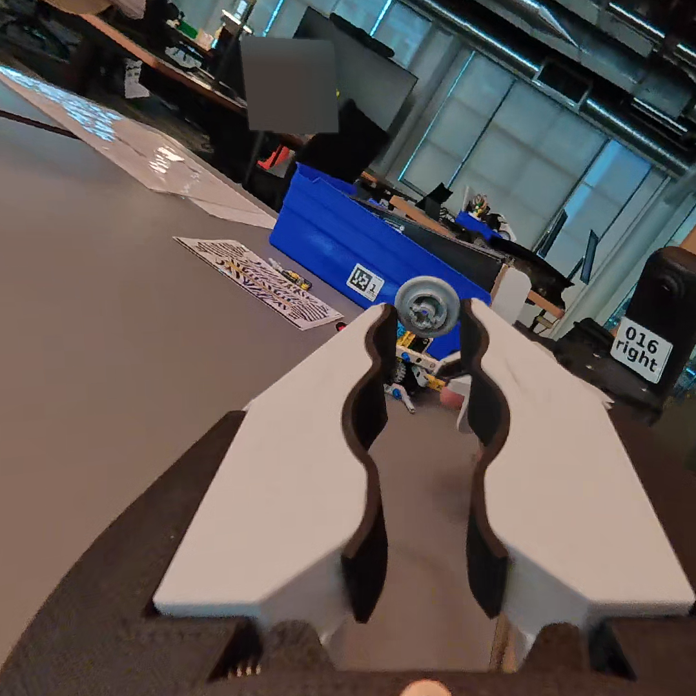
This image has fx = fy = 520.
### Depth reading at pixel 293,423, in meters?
0.094

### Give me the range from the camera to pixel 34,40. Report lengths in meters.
4.914

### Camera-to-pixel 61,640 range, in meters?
0.065

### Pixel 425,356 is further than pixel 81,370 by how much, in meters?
0.175

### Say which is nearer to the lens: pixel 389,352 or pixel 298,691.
pixel 298,691

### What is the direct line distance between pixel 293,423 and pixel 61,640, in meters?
0.042

